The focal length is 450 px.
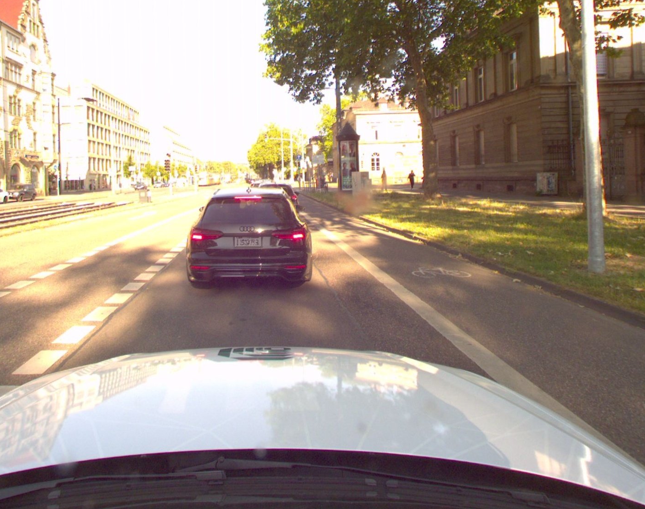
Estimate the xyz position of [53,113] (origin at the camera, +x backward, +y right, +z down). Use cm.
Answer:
(-4895, -3349, -1695)

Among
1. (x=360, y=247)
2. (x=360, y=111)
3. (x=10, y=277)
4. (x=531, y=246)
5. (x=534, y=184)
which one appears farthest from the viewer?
(x=360, y=111)

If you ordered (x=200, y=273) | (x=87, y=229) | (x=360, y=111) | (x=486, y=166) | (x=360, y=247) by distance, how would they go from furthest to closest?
(x=360, y=111) → (x=486, y=166) → (x=87, y=229) → (x=360, y=247) → (x=200, y=273)

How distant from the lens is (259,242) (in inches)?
236

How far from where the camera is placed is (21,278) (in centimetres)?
659

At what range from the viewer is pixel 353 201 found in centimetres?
2507

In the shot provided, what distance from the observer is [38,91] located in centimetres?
4641

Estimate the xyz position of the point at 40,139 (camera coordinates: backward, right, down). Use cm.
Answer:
(-4759, -3402, -1338)

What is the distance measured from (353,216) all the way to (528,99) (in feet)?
40.0

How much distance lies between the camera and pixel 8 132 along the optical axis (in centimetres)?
4111

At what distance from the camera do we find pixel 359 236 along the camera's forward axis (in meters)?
12.3

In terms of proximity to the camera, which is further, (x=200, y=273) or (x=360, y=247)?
(x=360, y=247)

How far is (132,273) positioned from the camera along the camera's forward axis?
723 cm

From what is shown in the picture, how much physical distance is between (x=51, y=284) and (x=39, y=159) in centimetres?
5217

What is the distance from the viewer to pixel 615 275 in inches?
256

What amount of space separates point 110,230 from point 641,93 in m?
24.8

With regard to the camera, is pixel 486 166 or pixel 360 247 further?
pixel 486 166

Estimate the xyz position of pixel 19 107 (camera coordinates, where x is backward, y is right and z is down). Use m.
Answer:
(-42.74, -33.53, -15.73)

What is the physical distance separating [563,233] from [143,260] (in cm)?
860

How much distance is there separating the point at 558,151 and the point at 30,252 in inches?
906

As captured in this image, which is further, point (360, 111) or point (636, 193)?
point (360, 111)

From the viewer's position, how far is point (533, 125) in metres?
23.7

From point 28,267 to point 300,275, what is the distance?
17.1 ft
